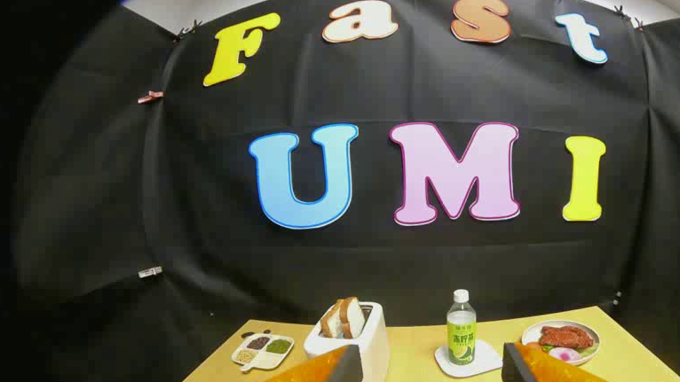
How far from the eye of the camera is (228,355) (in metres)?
0.661

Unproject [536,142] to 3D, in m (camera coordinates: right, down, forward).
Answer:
(0.521, -0.179, 0.662)

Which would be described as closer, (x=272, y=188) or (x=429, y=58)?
(x=429, y=58)

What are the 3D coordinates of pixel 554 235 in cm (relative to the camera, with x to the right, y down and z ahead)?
(60.9, 13.1, 66.2)

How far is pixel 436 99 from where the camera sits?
0.723 m

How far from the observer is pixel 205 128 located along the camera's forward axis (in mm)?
912

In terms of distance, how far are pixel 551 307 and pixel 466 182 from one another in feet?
1.811

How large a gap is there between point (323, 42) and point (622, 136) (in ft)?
3.277

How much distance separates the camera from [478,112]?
69.6 cm

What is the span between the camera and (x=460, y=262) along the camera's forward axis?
734mm

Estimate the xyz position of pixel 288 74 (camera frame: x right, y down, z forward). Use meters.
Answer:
(-0.187, -0.411, 0.828)

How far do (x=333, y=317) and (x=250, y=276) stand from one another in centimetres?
48.8

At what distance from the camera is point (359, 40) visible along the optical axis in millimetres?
768

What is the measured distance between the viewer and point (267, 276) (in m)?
0.884

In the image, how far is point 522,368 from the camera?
8.0 cm

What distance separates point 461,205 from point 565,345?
498mm

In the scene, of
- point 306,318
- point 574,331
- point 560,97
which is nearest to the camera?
point 574,331

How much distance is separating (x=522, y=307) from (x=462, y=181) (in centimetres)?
49.8

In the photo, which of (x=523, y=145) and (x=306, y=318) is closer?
(x=523, y=145)

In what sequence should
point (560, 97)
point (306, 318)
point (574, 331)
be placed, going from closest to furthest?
point (574, 331) → point (560, 97) → point (306, 318)

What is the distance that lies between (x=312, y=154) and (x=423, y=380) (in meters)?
0.702

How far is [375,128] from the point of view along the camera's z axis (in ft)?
2.522

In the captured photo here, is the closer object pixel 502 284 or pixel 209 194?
pixel 502 284
